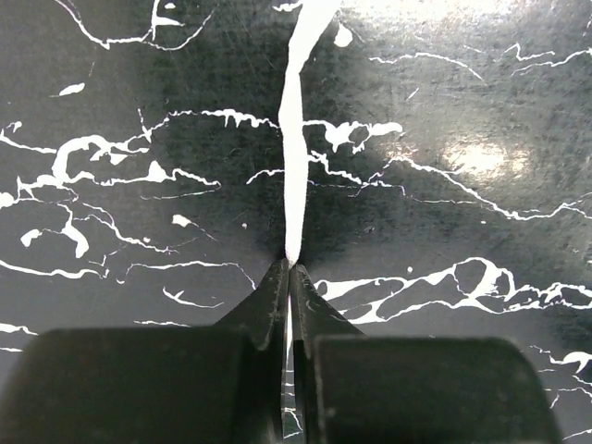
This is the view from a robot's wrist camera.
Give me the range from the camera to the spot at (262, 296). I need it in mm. 102 mm
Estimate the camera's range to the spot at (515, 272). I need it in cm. 14.8 cm
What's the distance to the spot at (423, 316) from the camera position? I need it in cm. 16.0 cm
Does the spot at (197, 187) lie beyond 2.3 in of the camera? yes
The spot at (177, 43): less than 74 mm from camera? no
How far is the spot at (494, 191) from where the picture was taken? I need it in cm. 13.4 cm
